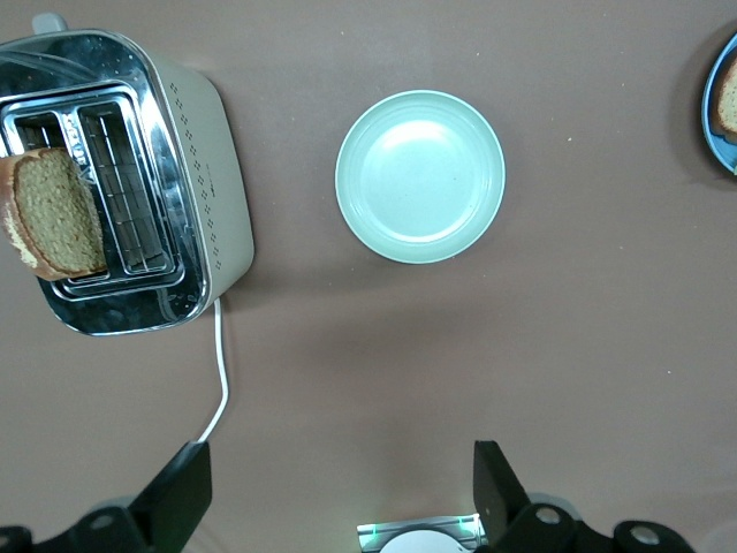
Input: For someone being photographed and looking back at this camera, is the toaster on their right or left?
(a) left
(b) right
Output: (b) right
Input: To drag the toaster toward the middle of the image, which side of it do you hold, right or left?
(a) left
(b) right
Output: (b) right
